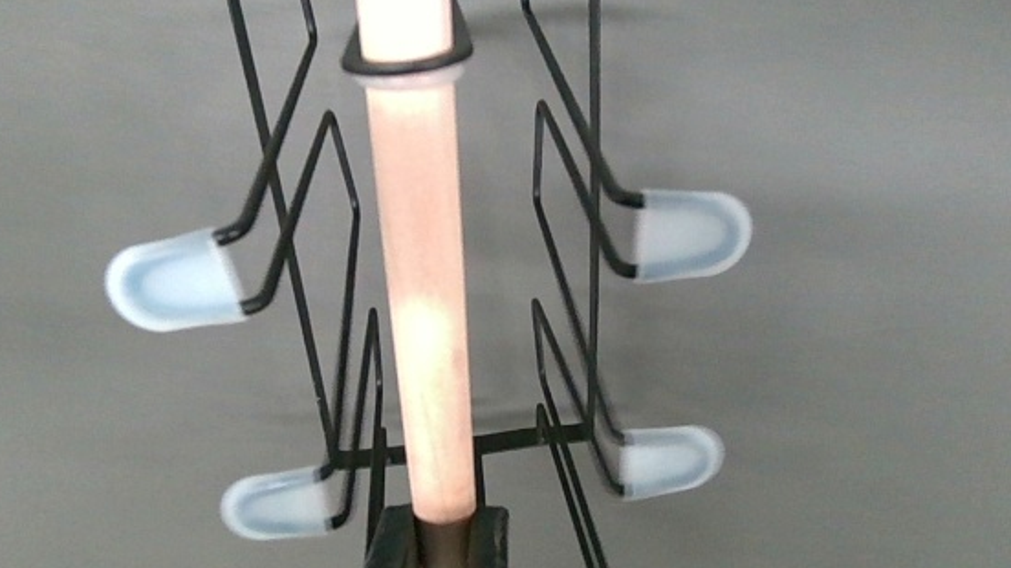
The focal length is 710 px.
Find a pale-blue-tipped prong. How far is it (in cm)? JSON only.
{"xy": [169, 284], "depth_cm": 12.7}
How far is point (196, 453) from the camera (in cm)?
43.5
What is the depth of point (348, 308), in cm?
38.0
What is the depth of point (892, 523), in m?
0.45
